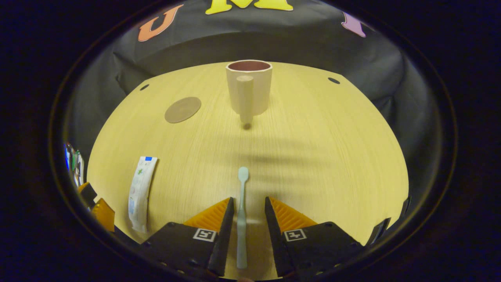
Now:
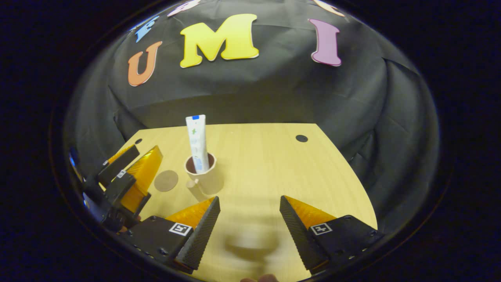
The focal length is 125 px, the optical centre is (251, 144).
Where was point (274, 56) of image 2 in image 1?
[308, 14]
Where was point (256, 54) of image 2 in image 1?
[291, 8]
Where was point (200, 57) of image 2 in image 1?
[230, 5]
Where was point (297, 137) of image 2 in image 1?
[330, 79]
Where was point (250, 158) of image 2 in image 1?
[291, 86]
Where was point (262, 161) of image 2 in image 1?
[305, 90]
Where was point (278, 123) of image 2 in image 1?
[307, 67]
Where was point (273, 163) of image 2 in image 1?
[317, 94]
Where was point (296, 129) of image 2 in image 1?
[327, 75]
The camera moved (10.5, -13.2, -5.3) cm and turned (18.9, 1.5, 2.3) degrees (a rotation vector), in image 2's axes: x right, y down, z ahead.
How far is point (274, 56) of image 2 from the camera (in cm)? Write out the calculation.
In image 1: (308, 14)
Lens distortion: too large to triangulate
Depth ≈ 36.7 cm
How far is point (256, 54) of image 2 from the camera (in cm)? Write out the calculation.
In image 1: (291, 8)
Lens distortion: too large to triangulate
Depth ≈ 36.6 cm
